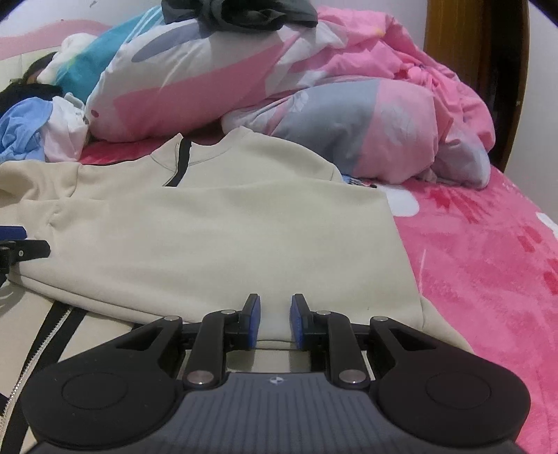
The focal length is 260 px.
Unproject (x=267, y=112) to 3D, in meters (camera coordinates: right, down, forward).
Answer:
(-0.016, -0.194, 0.361)

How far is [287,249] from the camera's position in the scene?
0.586ft

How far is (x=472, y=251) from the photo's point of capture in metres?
0.237

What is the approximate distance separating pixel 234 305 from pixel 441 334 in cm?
11.6

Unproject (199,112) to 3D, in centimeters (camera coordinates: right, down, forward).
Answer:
(-12.9, -21.0, 37.8)

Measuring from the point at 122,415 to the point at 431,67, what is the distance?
96.4cm

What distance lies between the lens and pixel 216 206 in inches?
9.09

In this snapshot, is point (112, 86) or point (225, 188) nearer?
point (225, 188)

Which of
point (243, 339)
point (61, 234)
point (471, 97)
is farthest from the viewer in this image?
point (471, 97)

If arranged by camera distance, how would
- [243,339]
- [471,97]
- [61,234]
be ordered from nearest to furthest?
[243,339] → [61,234] → [471,97]

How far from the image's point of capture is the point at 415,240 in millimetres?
243

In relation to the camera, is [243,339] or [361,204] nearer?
[243,339]

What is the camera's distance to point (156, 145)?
41.9cm

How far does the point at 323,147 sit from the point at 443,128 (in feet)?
0.643

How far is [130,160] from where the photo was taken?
360 millimetres

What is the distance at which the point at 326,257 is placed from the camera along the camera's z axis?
17.4 cm

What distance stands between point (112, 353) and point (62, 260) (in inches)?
5.68

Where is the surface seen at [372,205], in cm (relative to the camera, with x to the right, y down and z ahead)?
(9.3, -3.4, 24.0)

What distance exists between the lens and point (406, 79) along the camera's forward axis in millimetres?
520

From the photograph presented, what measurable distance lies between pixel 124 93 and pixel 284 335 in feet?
1.401

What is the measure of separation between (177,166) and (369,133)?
10.03 inches

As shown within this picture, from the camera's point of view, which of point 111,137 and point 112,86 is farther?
point 111,137

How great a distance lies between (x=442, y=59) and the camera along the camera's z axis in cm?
141.0
